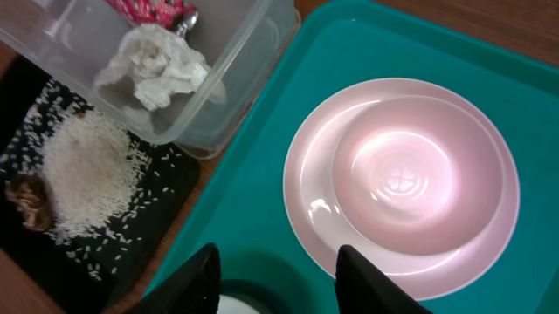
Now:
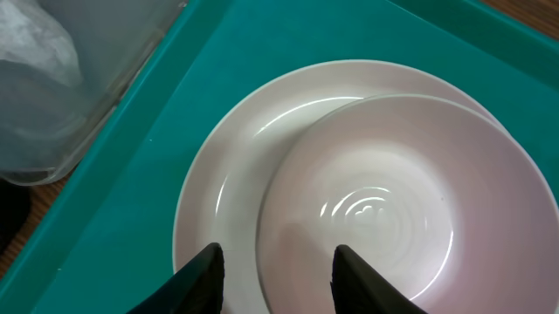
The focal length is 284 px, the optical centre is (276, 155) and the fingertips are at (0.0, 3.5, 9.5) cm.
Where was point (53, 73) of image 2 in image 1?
[215, 99]
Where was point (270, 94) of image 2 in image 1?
[333, 102]
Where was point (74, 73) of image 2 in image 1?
[224, 99]
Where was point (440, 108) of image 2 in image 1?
[433, 103]
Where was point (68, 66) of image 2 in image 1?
[222, 95]
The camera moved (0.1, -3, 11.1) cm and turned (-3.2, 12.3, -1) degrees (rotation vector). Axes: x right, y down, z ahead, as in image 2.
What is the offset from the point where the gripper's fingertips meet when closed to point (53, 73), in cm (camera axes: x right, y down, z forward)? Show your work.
Same point in image 1: (215, 99)
Lens distortion: small
With the camera's turn undone = (215, 99) rotated by (3.2, -12.3, 1) degrees = (147, 76)
Disparity in x = 147 − 53 = 94 px
Pixels from centre = 147 − 276 = -129 px
Depth = (focal length × move right − pixels from centre × move ahead) / disparity = (284 × 0.1 − (-129) × 11.1) / 94 = (28.4 − (-1431.9)) / 94 = 1460.3 / 94 = 15.5 cm
Right of the camera = (x − centre x) × depth / focal length = (53 − 276) × 15.5 / 284 = -12.2 cm
Down from the camera = (y − centre y) × depth / focal length = (73 − 155) × 15.5 / 284 = -4.5 cm
From the fingertips = (right, down, depth) − fingertips = (-12.2, -4.5, 15.5) − (0.0, 3.5, 9.5) = (-12.2, -8.0, 6.0) cm
Between the fingers? no
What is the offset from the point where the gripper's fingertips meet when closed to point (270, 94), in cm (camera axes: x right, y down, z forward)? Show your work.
Same point in image 1: (333, 102)
Lens distortion: small
With the camera's turn undone = (333, 102) rotated by (3.2, -12.3, 1) degrees = (273, 87)
Disparity in y = 87 − 94 = -7 px, too small to triangulate
Depth by eye ≈ 15.1 cm
Right of the camera = (x − centre x) × depth / focal length = (270 − 276) × 15.1 / 284 = -0.3 cm
Down from the camera = (y − centre y) × depth / focal length = (94 − 155) × 15.1 / 284 = -3.2 cm
From the fingertips = (right, down, depth) − fingertips = (-0.3, -3.2, 15.1) − (0.0, 3.5, 9.5) = (-0.3, -6.7, 5.6) cm
Between the fingers? no
